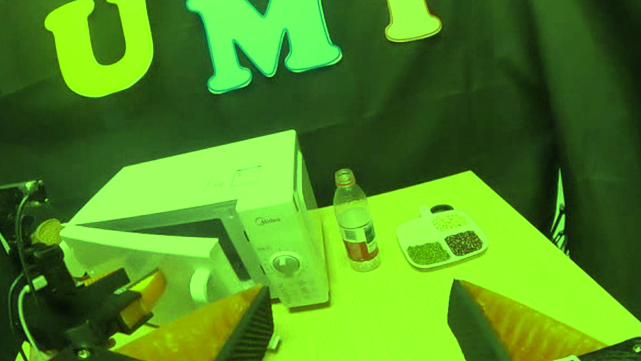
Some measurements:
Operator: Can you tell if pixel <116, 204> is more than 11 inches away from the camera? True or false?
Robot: True.
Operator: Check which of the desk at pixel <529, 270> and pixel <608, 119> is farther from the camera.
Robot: I'd go with pixel <608, 119>.
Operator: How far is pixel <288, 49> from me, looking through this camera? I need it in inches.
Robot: It's 28.1 inches away.
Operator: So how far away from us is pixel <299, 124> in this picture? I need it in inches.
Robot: It's roughly 30.7 inches from the lens.
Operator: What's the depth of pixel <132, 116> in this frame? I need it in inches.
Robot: Close to 28.4 inches.
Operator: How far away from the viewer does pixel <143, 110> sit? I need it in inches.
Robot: Estimated at 28.3 inches.
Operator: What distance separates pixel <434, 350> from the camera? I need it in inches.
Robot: It's 16.5 inches away.
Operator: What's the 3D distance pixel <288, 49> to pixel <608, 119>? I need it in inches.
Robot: Looks like 29.5 inches.
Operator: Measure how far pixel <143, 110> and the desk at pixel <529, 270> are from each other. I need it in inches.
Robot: Roughly 33.4 inches in a straight line.
